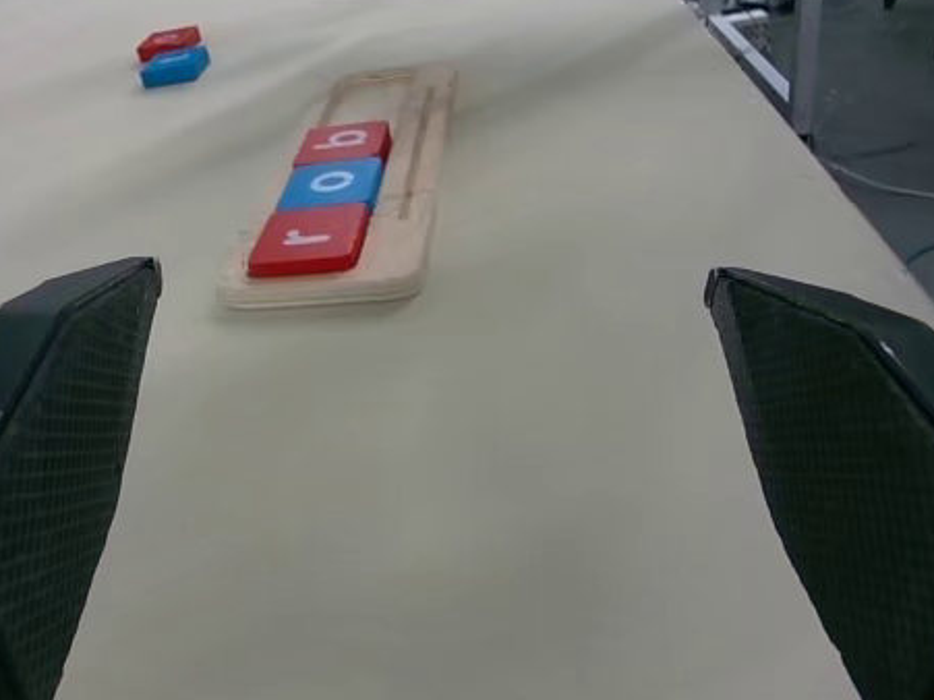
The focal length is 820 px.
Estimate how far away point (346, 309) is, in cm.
20.5
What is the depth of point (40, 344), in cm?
7.0
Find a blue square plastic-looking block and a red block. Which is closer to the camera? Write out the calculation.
Blue square plastic-looking block: at (346, 183), depth ~ 24.6 cm
Red block: at (309, 241), depth ~ 21.9 cm
Depths: 21.9 < 24.6
Answer: red block
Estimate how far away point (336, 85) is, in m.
0.33
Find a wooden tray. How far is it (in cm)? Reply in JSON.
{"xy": [411, 96], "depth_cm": 30.3}
